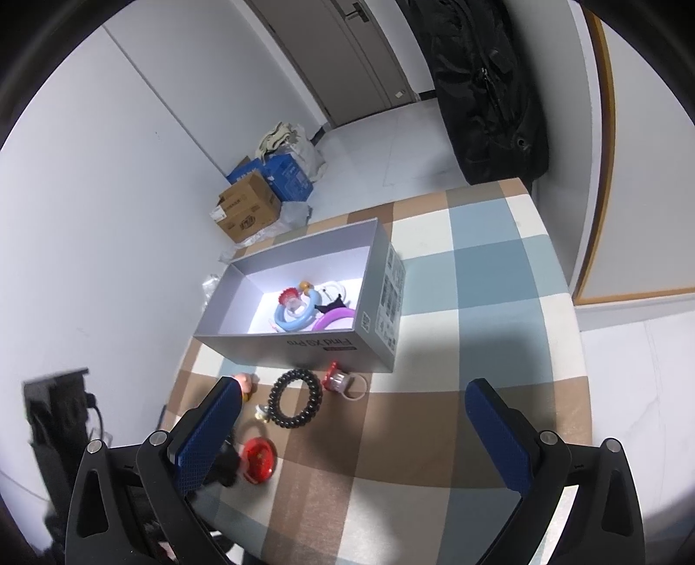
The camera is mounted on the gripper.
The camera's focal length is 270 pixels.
**Question:** What's the camera depth reading for the spot at pixel (260, 117)? Use millimetres.
**Answer:** 1430 mm

**Question:** Let me know the depth of the spot at pixel (439, 472). Use millimetres.
**Answer:** 130 mm

**Question:** Distance between the spot at pixel (457, 157) and the spot at pixel (388, 125) please
Use millimetres.
**Answer:** 1598 mm

**Question:** Of the spot at pixel (174, 207) and the spot at pixel (229, 507), which has the smaller depth?
**Answer:** the spot at pixel (229, 507)

